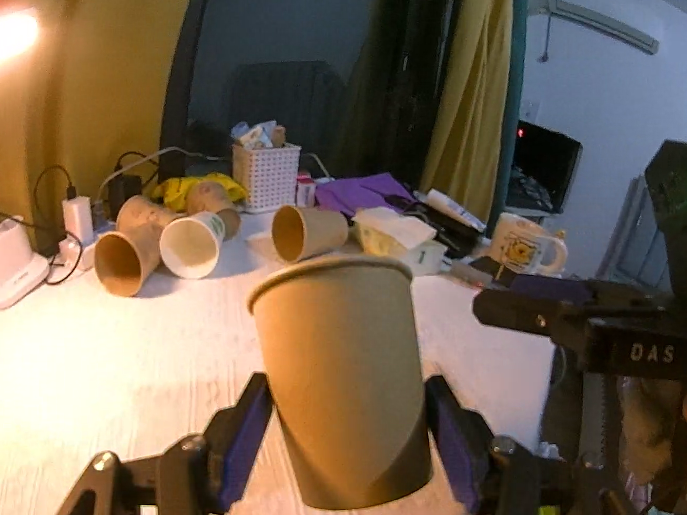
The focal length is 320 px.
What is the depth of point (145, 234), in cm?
30.1
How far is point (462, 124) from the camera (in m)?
1.098
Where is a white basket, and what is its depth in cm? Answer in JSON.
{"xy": [268, 173], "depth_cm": 51.1}
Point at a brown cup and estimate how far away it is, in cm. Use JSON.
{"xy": [206, 197], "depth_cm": 41.7}
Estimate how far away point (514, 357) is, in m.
0.329
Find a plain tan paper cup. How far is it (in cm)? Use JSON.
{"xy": [335, 323], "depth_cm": 9.7}
